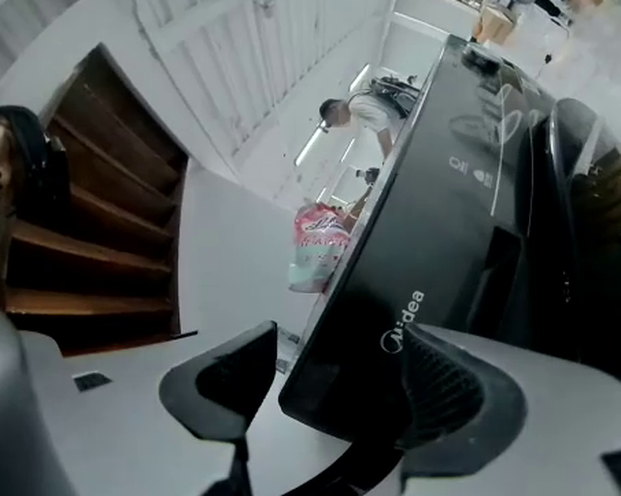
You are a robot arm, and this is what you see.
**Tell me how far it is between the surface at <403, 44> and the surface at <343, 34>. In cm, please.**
239.6

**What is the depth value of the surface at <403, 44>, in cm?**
362.9

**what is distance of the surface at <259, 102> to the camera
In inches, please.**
91.7

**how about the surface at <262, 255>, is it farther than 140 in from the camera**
No

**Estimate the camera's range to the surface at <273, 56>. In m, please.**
1.955

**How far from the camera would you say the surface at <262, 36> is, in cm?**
160.4

